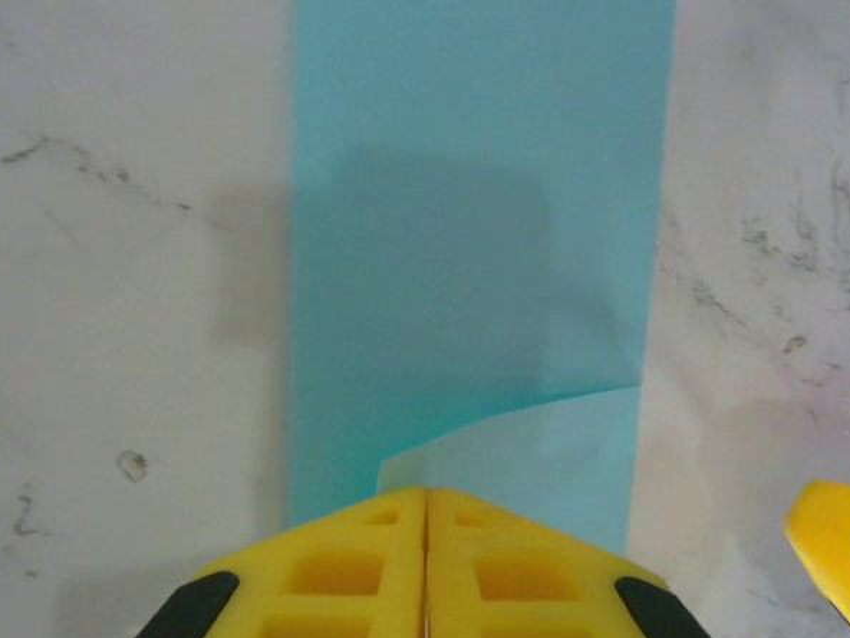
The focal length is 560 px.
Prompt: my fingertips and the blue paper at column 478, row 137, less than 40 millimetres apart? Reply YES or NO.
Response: NO

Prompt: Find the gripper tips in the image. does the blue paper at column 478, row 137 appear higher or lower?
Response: higher

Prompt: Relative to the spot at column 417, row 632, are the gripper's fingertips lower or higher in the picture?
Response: higher

